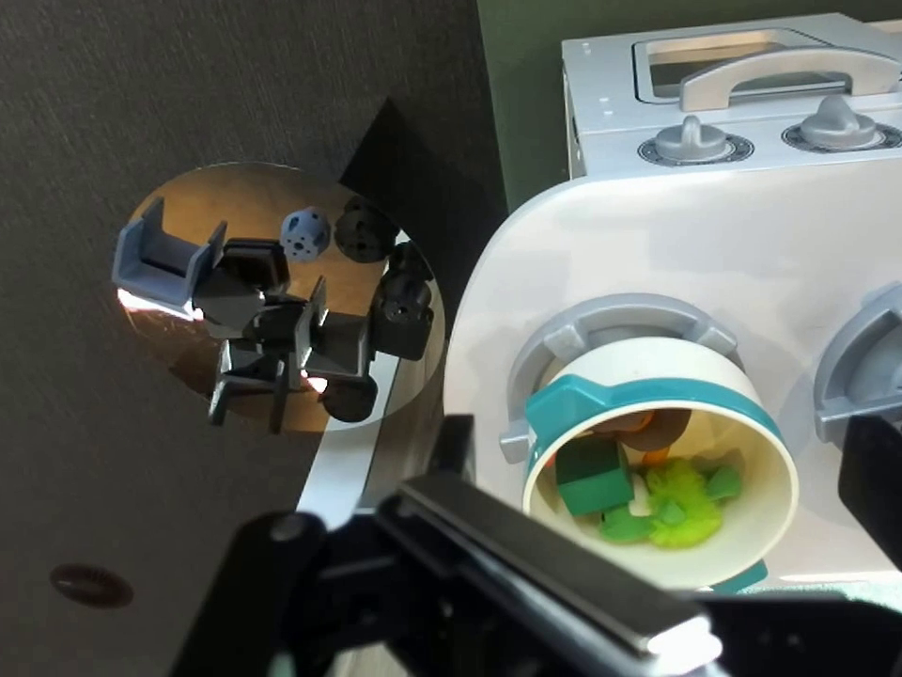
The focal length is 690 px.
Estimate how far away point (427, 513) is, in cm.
10.7
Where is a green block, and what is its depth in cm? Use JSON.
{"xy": [589, 462], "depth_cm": 34.5}
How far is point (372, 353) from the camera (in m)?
0.967
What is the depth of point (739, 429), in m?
0.349
